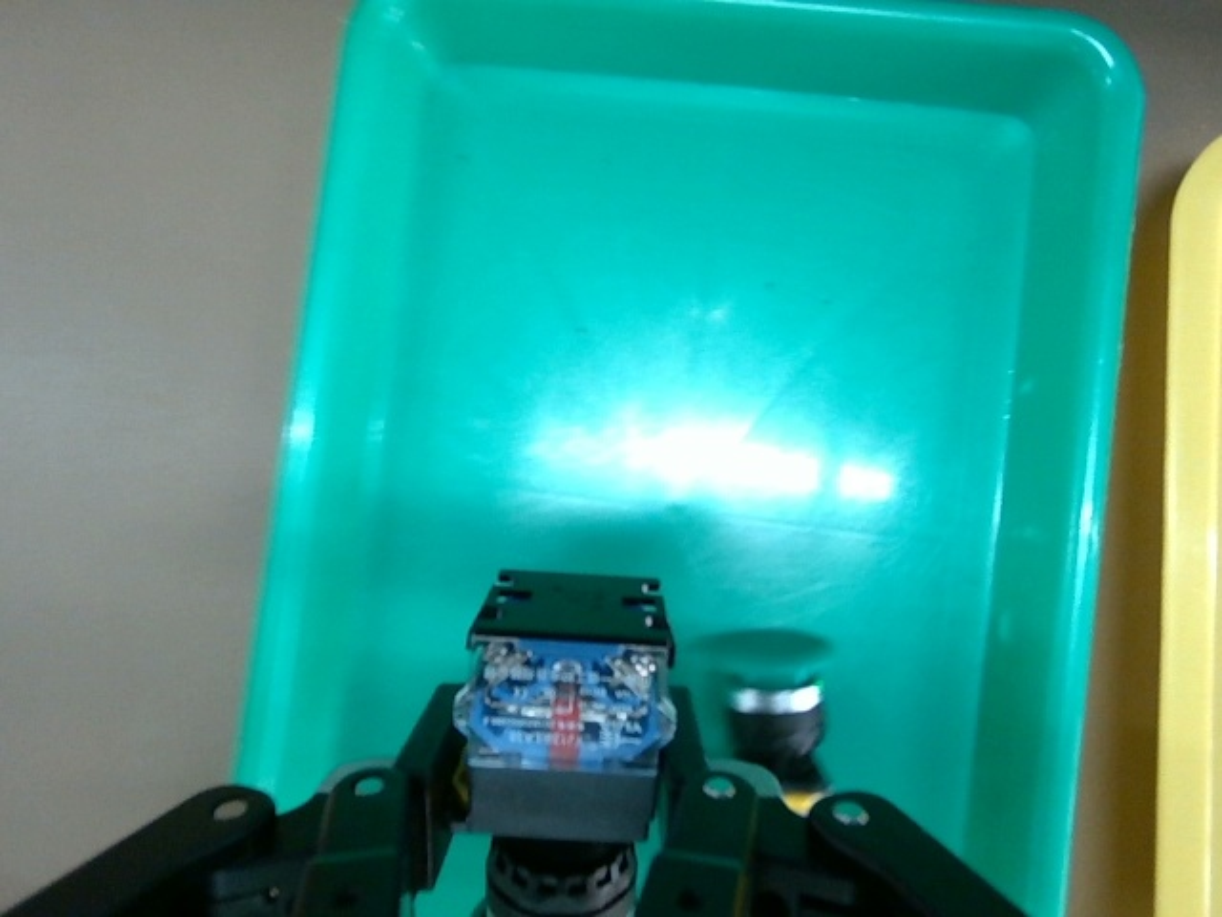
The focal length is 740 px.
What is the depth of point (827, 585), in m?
0.247
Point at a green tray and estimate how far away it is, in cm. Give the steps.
Pixel: (728, 300)
Endpoints: (301, 357), (1106, 472)
Apparent span = √((1106 - 301)² + (472 - 357)²) = 813 px
Physical span ≈ 25.2 cm
Distance from the camera = focal length × physical span / apparent span = 740 × 25.2 / 813 = 22.9 cm
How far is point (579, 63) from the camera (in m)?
0.259
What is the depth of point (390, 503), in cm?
25.6
